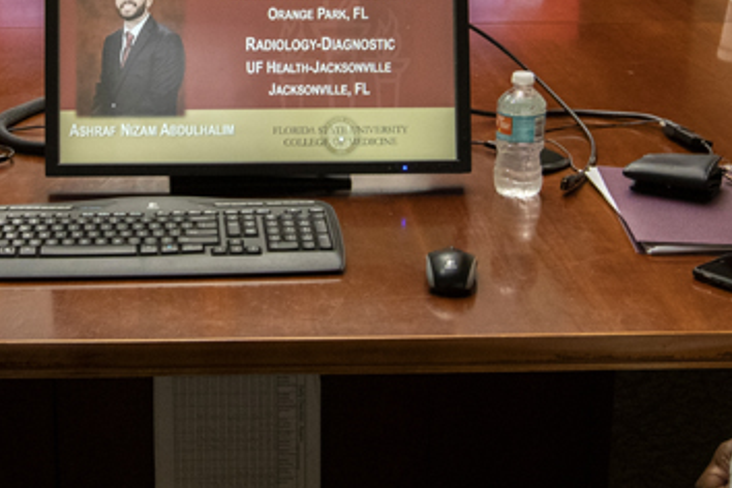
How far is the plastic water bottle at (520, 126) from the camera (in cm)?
170.1
